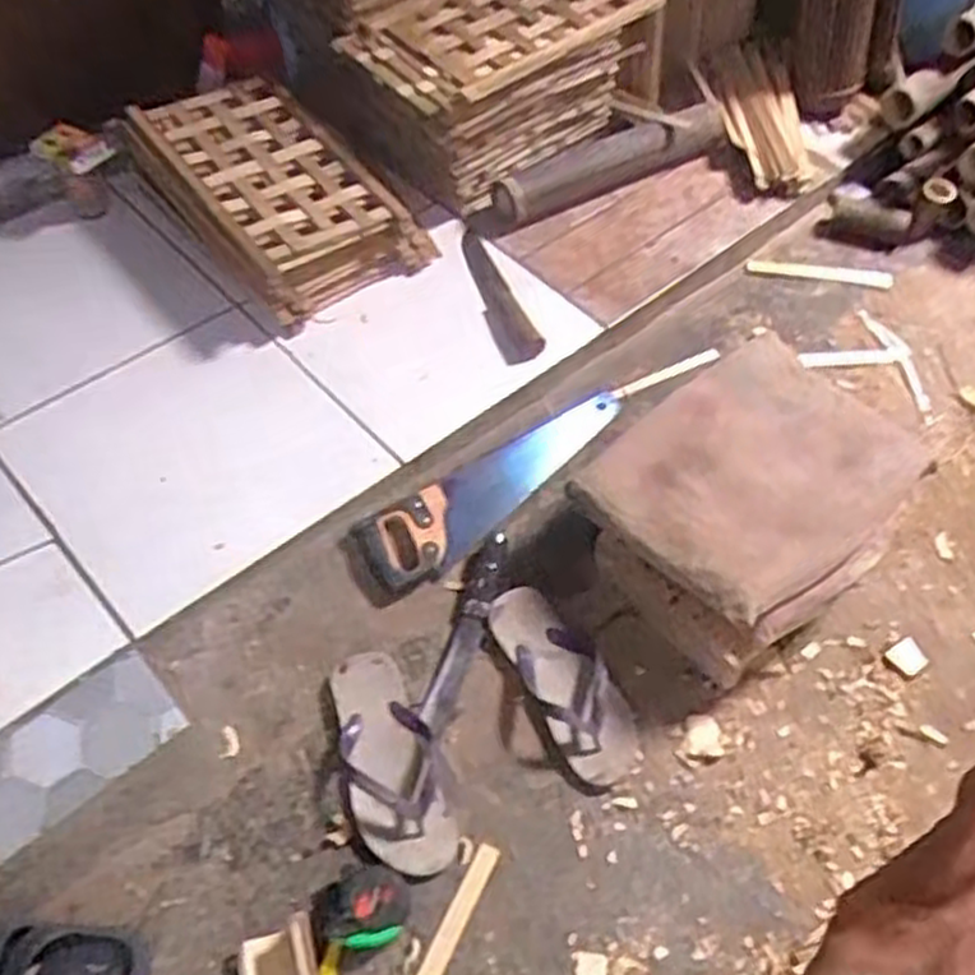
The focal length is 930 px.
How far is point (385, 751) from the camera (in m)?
1.026
